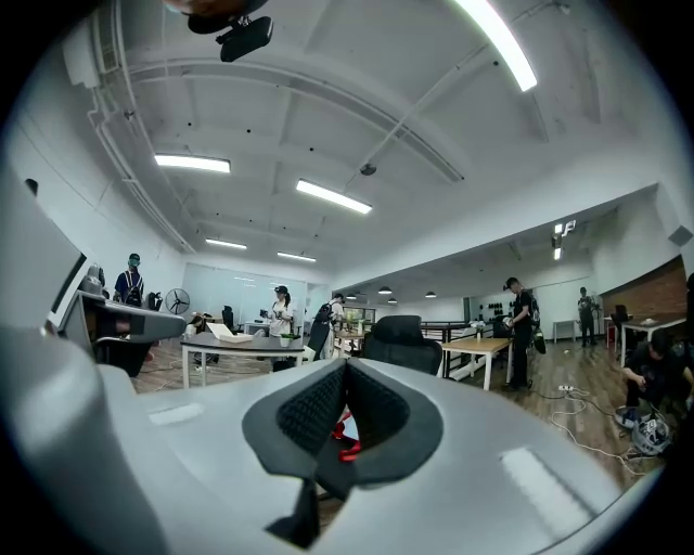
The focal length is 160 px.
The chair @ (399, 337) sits 0.9 m from the camera.
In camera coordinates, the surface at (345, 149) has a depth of 2.2 m.
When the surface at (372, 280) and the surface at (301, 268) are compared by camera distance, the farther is the surface at (301, 268).
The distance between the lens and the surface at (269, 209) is 3.9 m.
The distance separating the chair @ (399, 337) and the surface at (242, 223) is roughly 5.3 m.
